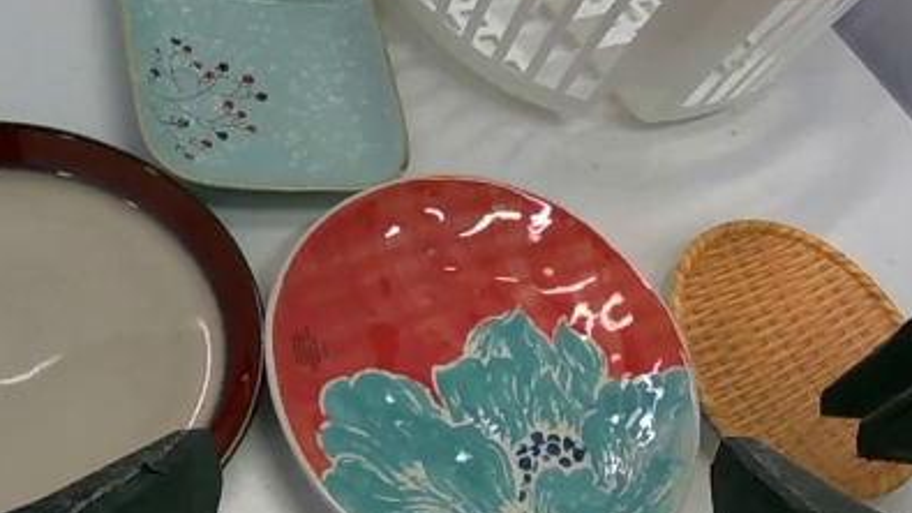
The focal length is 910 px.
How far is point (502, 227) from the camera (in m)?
0.473
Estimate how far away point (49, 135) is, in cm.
39.5
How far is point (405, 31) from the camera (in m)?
0.544
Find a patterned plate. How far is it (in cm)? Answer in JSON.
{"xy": [481, 389], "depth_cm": 43.7}
